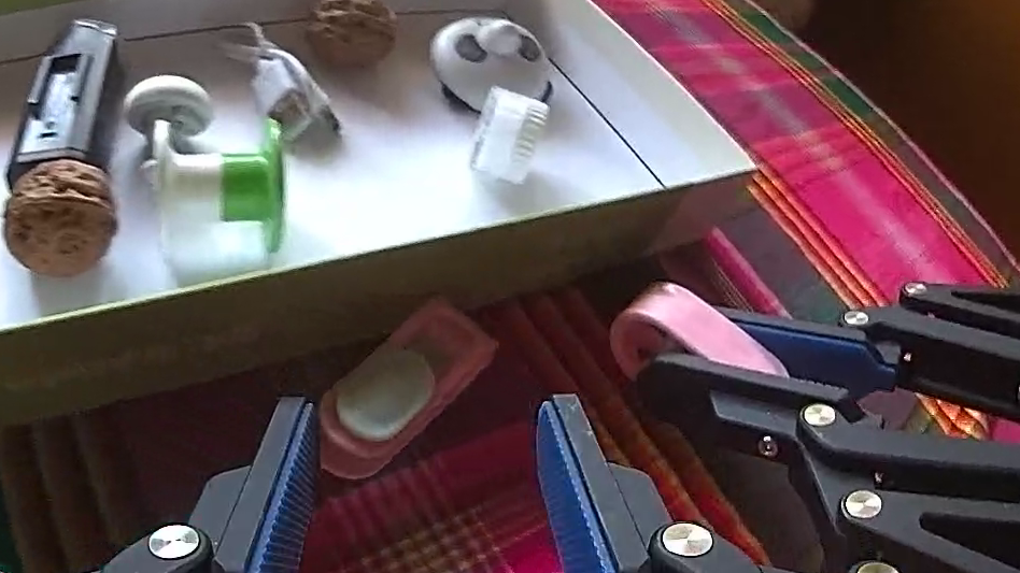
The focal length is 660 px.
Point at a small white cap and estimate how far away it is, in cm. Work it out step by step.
Pixel: (512, 123)
Edges: (494, 176), (521, 95)
Size in pixels = √((521 − 494)² + (176 − 95)²) = 85 px
Real size ≈ 2.6 cm
Depth = focal length × real size ÷ size in pixels = 660 × 2.6 ÷ 85 = 20.2 cm
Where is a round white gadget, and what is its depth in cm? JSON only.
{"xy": [477, 55], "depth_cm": 22.8}
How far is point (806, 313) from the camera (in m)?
0.210
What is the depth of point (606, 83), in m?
0.246
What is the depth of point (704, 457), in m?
0.161
